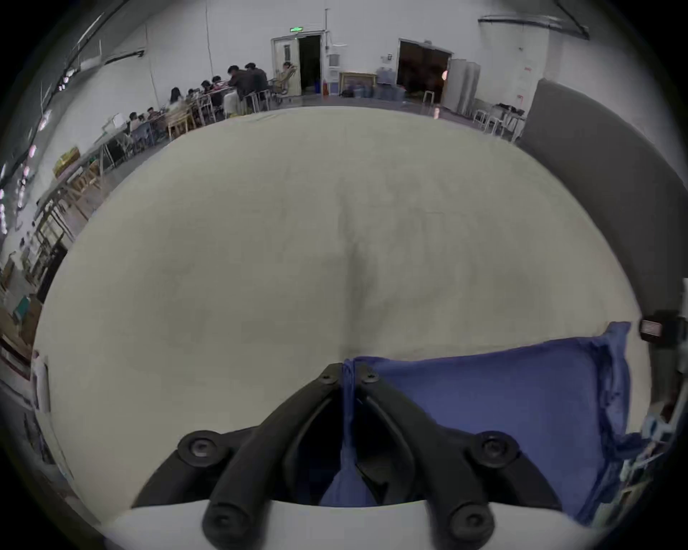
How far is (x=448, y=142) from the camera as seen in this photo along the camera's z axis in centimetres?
51.1

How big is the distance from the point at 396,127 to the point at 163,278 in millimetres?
739

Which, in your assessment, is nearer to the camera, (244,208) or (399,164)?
(244,208)

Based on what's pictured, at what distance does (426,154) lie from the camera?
16.29 inches

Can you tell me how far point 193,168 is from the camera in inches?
15.46

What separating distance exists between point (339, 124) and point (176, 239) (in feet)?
1.902

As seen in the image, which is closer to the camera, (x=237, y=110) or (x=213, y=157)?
(x=213, y=157)

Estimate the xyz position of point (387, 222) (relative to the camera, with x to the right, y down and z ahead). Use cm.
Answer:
(5.6, -6.9, 25.8)

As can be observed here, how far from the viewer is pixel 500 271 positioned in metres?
0.222

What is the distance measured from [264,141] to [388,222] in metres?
0.449

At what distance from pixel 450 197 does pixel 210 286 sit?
0.383 meters

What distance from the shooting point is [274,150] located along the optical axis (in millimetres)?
406

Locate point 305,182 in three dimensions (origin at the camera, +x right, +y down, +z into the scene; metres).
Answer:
(-0.064, -0.155, 0.312)

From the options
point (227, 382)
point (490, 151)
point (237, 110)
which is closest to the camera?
point (227, 382)

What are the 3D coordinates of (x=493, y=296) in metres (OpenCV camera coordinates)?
(0.180, 0.026, 0.203)

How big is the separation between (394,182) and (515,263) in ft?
0.771

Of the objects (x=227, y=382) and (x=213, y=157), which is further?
(x=213, y=157)

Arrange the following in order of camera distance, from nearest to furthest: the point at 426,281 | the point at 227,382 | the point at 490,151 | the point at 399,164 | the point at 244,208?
1. the point at 227,382
2. the point at 426,281
3. the point at 244,208
4. the point at 399,164
5. the point at 490,151

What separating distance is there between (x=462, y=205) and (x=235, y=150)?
56.0cm

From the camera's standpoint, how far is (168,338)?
16.5cm

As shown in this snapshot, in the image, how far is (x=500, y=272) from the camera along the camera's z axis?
0.221 meters

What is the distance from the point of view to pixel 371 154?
15.24 inches

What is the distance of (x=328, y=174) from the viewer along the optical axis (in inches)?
12.93
